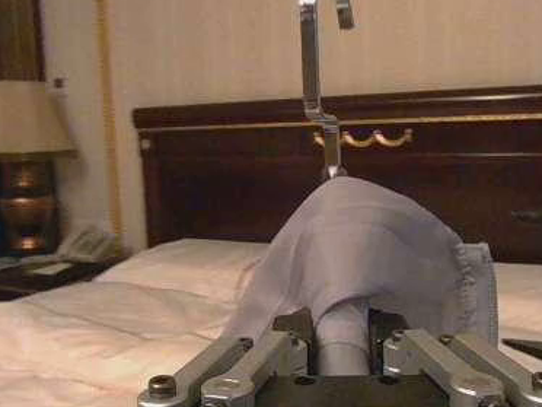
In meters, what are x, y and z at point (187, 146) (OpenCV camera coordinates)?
(-0.327, -0.225, 2.285)

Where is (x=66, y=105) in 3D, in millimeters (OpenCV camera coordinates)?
(-931, -447, 2668)

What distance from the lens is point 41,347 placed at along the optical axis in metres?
1.319

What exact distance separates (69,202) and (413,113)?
1.701m

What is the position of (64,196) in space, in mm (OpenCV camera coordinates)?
(-964, -36, 2754)

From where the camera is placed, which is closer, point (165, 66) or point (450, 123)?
point (450, 123)

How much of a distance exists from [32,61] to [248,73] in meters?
1.169

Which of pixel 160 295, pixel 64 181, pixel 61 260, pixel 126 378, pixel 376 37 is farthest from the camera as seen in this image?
pixel 64 181

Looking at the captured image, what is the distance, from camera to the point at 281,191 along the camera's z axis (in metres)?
2.114

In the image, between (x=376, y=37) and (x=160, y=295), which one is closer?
(x=160, y=295)

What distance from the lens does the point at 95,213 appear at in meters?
2.670

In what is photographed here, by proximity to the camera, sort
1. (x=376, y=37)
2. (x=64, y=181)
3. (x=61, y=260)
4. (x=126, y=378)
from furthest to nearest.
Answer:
(x=64, y=181) > (x=61, y=260) > (x=376, y=37) > (x=126, y=378)

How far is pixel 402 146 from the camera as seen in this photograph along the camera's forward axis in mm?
1855

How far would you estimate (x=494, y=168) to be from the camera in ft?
5.661

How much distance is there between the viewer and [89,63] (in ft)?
8.399

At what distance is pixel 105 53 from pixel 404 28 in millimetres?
1319

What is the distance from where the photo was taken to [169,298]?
1.595 meters

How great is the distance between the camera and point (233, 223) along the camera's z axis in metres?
2.246

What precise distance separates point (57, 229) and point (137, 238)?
1.586 ft

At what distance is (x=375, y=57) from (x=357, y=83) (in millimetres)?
106

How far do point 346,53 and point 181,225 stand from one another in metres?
0.961

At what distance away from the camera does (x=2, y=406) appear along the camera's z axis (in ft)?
3.624

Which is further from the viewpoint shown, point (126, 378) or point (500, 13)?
point (500, 13)
